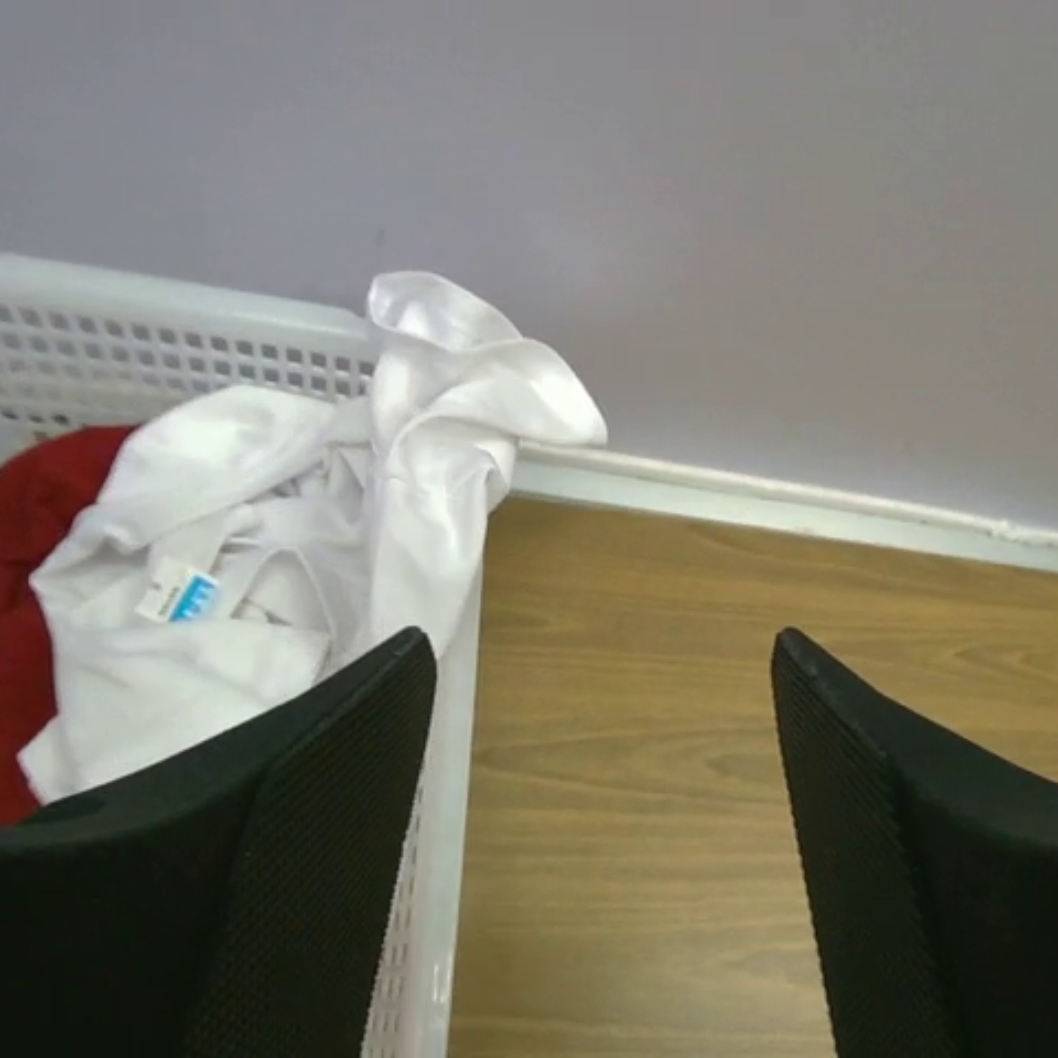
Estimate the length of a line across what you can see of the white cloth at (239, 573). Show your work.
True size ~ 23.6 cm
Edges: (56, 690), (566, 367)
Apparent size = sqrt((566 - 56)**2 + (690 - 367)**2) = 604 px
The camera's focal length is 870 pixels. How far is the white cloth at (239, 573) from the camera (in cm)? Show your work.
Distance from the camera = focal length * true size / apparent size = 870 * 23.6 / 604 = 34.0 cm
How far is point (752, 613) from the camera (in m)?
0.487
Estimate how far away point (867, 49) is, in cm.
29.0
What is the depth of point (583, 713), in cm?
43.5
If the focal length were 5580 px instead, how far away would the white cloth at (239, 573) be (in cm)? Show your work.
Distance from the camera = focal length * true size / apparent size = 5580 * 23.6 / 604 = 218.0 cm
